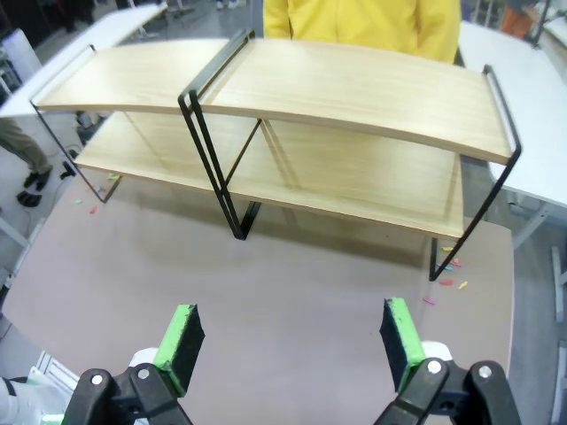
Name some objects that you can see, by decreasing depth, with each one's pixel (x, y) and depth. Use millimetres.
white table: [109, 31], 1532 mm
white table: [535, 95], 882 mm
white table: [290, 313], 571 mm

